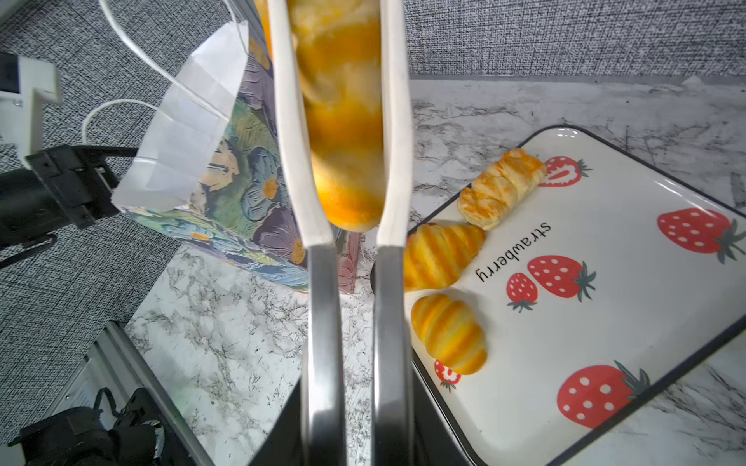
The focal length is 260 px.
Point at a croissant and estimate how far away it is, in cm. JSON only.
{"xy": [447, 327], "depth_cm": 28.0}
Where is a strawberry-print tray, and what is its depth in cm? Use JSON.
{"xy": [602, 288], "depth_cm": 28.6}
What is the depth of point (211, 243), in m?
0.25
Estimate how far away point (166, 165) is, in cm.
27.8
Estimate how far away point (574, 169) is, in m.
0.35
